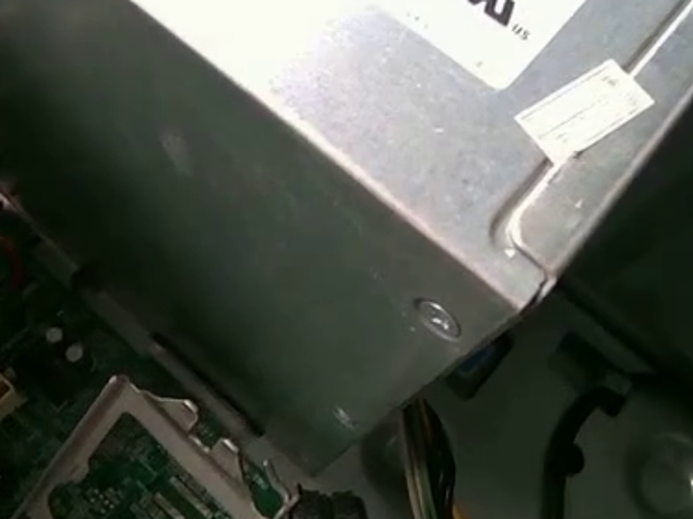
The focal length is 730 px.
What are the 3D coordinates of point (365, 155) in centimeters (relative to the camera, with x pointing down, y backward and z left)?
(-1.1, -7.4, -0.2)

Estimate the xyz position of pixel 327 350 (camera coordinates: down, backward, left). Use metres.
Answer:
(0.015, -0.118, 0.003)

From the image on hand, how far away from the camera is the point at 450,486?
18.5 centimetres

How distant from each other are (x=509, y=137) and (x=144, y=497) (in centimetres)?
15.1

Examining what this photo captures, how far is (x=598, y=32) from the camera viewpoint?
85 millimetres

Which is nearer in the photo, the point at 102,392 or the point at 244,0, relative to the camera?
the point at 244,0

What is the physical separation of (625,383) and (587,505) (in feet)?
0.128

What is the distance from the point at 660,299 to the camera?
0.212m

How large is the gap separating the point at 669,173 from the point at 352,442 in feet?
0.326

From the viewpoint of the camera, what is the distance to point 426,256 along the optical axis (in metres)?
0.075

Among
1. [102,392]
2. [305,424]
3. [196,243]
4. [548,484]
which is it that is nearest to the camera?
[196,243]

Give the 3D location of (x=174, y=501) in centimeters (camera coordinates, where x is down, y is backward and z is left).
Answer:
(6.4, -18.9, 4.5)

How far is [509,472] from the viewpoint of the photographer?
219mm

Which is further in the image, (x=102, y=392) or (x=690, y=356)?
(x=690, y=356)

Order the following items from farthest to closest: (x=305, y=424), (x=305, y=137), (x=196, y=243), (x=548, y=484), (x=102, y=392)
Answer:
(x=548, y=484)
(x=102, y=392)
(x=305, y=424)
(x=196, y=243)
(x=305, y=137)

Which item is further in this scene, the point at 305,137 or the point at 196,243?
the point at 196,243

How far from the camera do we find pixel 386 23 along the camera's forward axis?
81 millimetres

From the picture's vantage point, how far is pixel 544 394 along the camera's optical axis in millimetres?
229

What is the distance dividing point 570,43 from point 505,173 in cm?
2.0

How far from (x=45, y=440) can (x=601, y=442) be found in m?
0.161

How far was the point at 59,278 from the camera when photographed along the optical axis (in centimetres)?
20.9

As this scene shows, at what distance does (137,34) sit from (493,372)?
0.173 metres

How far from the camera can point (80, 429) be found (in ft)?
0.627
